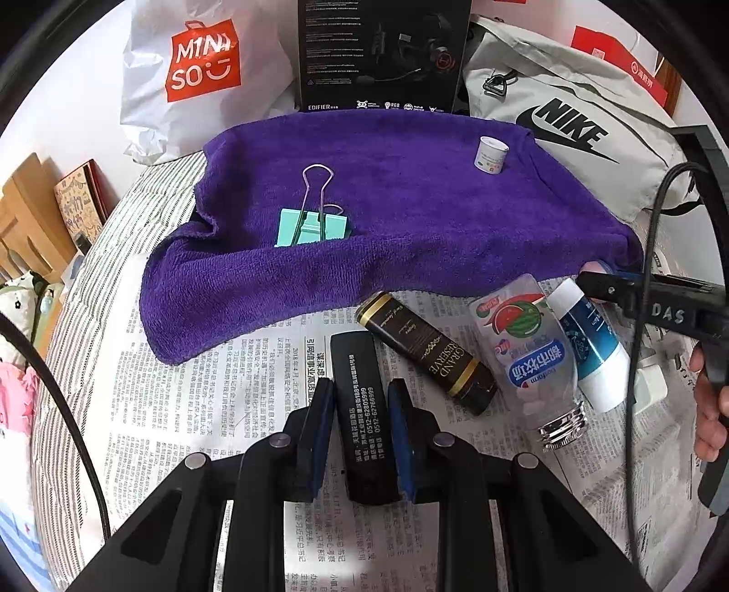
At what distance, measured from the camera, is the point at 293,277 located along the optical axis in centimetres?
12.8

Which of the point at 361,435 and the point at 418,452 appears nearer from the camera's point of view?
the point at 418,452

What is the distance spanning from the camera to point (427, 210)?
0.188 metres

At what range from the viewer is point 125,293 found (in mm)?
149

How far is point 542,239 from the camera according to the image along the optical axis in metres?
0.134

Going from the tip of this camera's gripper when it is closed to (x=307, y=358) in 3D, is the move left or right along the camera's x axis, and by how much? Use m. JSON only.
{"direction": "left", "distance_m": 0.026}

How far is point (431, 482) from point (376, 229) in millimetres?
150

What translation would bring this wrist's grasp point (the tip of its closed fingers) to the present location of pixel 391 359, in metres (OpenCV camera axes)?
(0.015, -0.013, 0.005)

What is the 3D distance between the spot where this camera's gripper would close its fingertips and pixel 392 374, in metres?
0.017

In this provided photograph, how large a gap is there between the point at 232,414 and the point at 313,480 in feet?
0.230

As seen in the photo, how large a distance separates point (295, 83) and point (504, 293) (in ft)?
1.187

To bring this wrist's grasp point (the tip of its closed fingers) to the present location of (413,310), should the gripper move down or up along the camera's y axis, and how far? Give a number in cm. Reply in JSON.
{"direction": "up", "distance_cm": 3.8}

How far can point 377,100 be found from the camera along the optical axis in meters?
0.290

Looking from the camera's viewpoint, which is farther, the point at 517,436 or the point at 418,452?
the point at 517,436

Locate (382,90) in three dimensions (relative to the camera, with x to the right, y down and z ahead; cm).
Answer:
(2.9, -29.4, 27.6)

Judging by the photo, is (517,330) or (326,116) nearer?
(517,330)

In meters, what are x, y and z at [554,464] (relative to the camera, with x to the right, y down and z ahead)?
(0.098, 0.075, 0.101)

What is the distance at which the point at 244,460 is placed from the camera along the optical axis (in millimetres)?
65

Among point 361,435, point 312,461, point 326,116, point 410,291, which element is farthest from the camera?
point 326,116

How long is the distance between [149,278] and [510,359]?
18.2 centimetres

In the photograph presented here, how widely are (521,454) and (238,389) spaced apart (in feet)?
0.400

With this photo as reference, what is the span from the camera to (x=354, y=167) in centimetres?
21.7

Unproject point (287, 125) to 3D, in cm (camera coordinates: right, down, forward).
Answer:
(-7.2, -18.9, 22.3)

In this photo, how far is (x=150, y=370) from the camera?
0.122 metres

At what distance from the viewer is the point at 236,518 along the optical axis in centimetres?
4.6

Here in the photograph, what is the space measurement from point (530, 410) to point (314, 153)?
0.869ft

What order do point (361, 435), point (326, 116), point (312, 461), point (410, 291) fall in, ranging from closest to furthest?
point (312, 461), point (361, 435), point (410, 291), point (326, 116)
